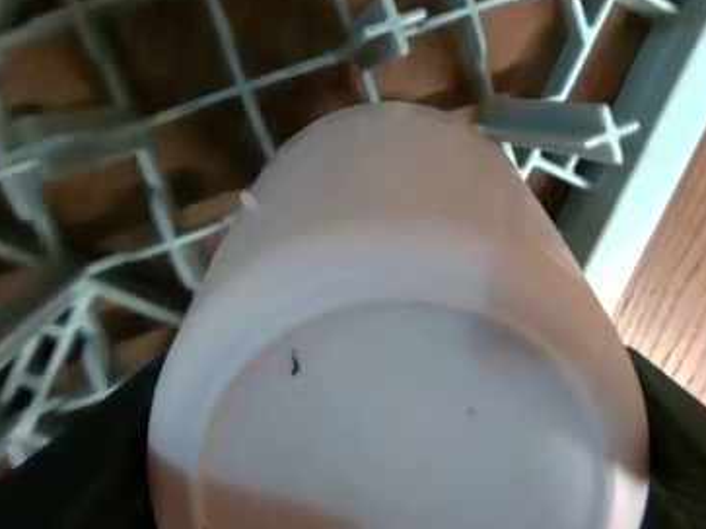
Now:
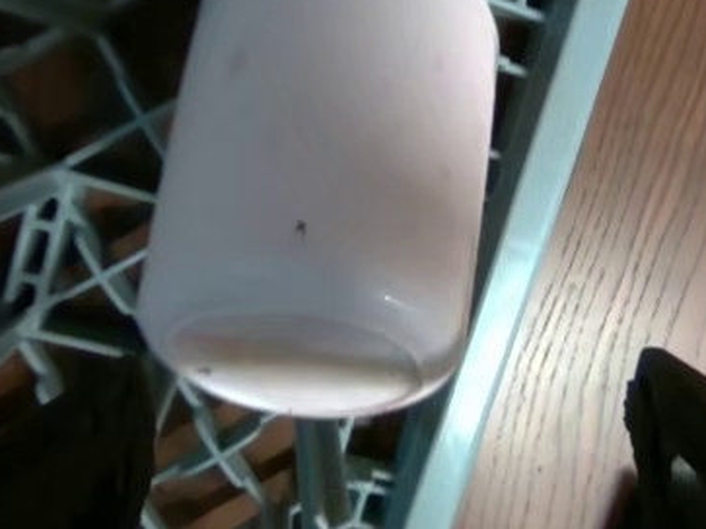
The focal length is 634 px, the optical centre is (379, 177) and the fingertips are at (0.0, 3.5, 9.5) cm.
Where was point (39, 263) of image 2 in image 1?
[43, 366]
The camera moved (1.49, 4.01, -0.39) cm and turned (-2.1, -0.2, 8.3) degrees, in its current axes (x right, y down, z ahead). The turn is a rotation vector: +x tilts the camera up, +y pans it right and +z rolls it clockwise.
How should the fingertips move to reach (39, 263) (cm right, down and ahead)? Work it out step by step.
In image 1: (43, 366)
Lens distortion: small
Without the rotation = (43, 366) rotated by (2.1, 0.2, -8.3) degrees = (78, 386)
Shift in y = 386 − 263 = 123 px
Pixels from centre = 386 − 177 = 209 px
Depth = (focal length × move down − pixels from centre × move ahead) ÷ shift = (634 × 4.01 − 209 × (-0.39)) ÷ 123 = (2542.34 − (-81.51)) ÷ 123 = 2623.85 ÷ 123 = 21.3 cm
Right of the camera = (x − centre x) × depth ÷ focal length = (39 − 379) × 21.3 ÷ 634 = -11.4 cm
Down from the camera = (y − centre y) × depth ÷ focal length = (263 − 177) × 21.3 ÷ 634 = 2.9 cm
From the fingertips = (right, down, depth) − fingertips = (-11.4, 2.9, 21.3) − (0.0, 3.5, 9.5) = (-11.4, -0.6, 11.8) cm
If I closed now, would that point be between the fingertips? no
